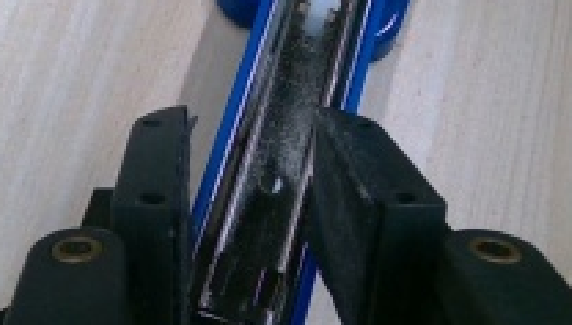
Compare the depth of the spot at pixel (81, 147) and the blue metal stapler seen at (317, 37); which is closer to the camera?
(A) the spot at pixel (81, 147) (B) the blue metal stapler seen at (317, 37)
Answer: (B) the blue metal stapler seen at (317, 37)
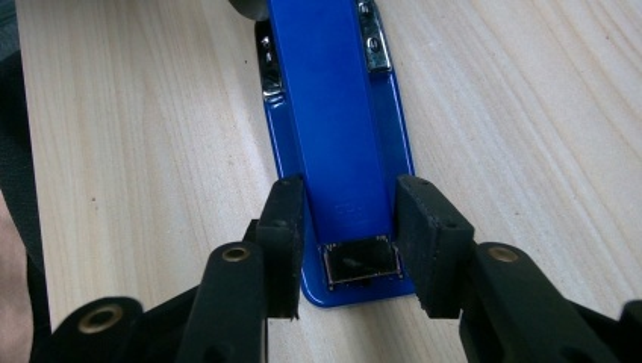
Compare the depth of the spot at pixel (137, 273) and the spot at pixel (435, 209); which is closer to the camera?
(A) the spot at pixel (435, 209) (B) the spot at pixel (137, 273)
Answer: (A) the spot at pixel (435, 209)
